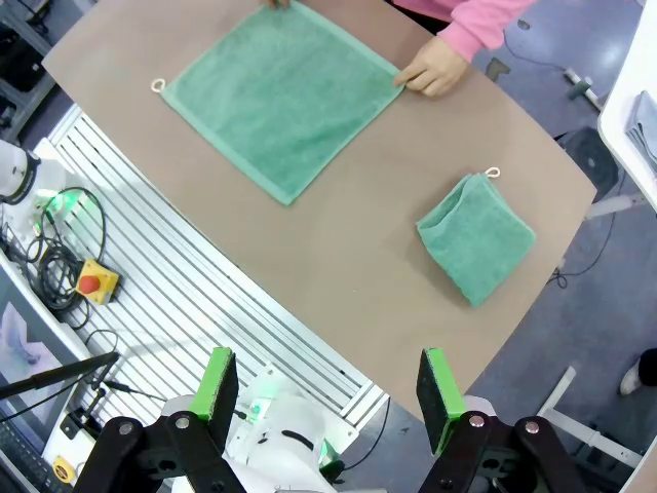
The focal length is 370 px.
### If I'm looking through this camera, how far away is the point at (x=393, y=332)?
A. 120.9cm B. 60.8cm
B.

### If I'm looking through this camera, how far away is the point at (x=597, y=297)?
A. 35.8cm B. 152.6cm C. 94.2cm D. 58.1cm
B.

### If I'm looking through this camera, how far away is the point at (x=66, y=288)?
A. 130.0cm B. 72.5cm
B.

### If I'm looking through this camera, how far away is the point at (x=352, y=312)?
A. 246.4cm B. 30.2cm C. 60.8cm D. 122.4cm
C.

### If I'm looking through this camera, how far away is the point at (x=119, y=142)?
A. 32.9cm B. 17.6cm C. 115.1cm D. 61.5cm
D.

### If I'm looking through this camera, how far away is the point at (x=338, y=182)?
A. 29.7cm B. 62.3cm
B.

